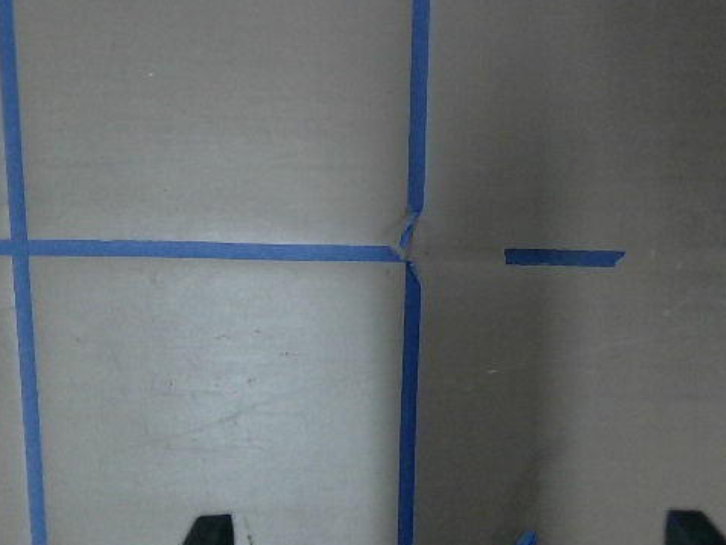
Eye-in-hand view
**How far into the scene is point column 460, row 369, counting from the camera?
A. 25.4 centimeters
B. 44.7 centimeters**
B. 44.7 centimeters

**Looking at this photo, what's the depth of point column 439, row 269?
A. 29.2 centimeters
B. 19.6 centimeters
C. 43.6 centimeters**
C. 43.6 centimeters

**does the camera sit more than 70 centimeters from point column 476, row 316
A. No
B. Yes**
A. No

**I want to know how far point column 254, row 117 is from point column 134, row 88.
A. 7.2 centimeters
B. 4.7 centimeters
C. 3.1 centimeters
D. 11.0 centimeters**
A. 7.2 centimeters

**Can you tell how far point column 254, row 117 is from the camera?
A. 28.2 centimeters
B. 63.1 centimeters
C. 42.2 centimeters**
C. 42.2 centimeters

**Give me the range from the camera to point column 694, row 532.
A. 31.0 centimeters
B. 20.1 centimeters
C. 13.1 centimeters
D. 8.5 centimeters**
C. 13.1 centimeters

